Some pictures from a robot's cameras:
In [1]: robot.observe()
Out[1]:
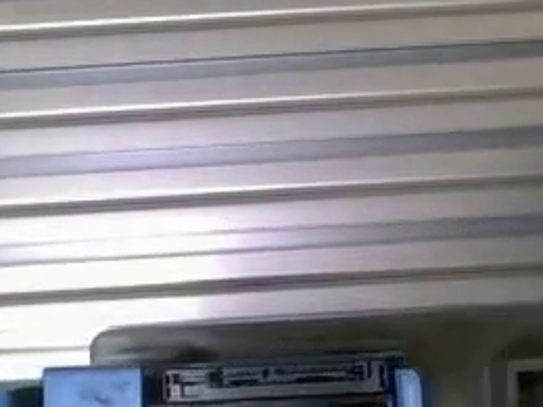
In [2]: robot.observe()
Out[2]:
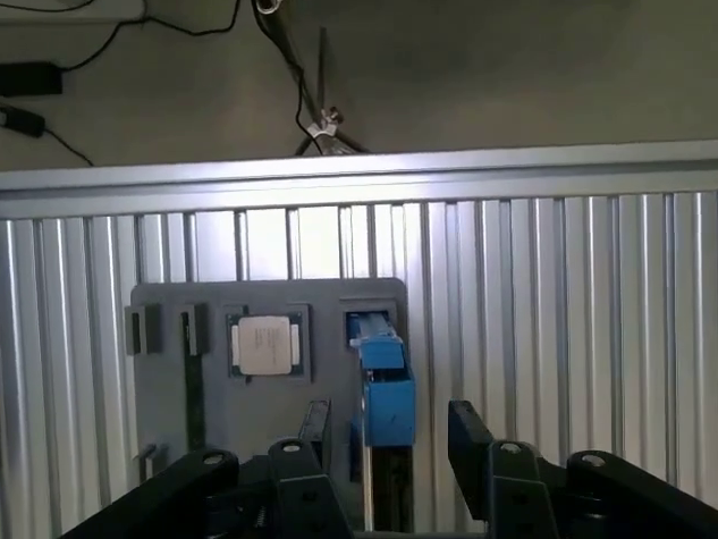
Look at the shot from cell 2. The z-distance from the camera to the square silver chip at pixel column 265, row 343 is 31.6 centimetres.
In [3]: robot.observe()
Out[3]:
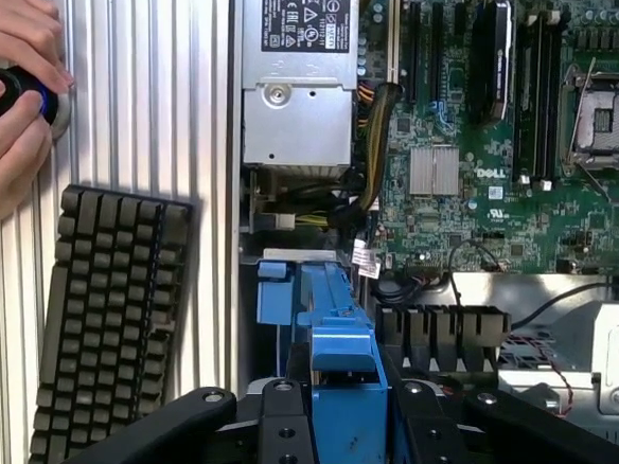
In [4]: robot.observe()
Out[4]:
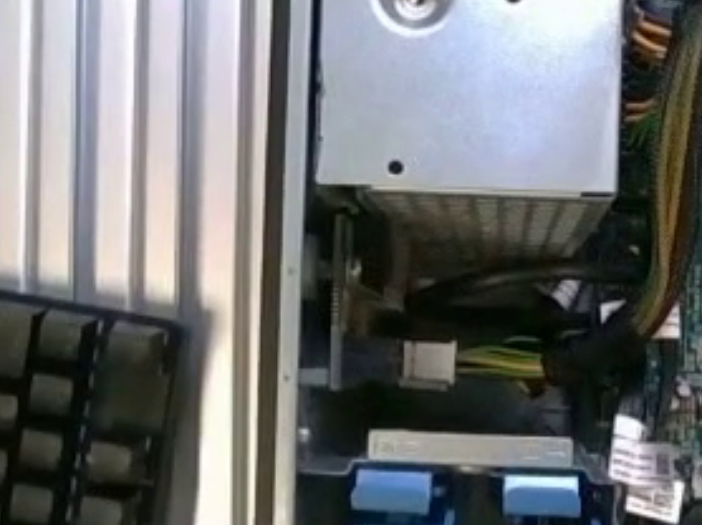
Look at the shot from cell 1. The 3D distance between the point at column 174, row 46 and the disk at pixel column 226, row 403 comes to 21.6 centimetres.
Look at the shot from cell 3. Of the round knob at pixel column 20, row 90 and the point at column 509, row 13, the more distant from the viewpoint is the round knob at pixel column 20, row 90.
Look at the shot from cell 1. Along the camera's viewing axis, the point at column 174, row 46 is 38.9 centimetres out.
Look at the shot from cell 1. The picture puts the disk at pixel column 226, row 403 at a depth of 21.4 centimetres.
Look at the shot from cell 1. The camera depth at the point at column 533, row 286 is 36.2 centimetres.
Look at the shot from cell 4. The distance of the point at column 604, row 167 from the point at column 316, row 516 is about 10.2 centimetres.
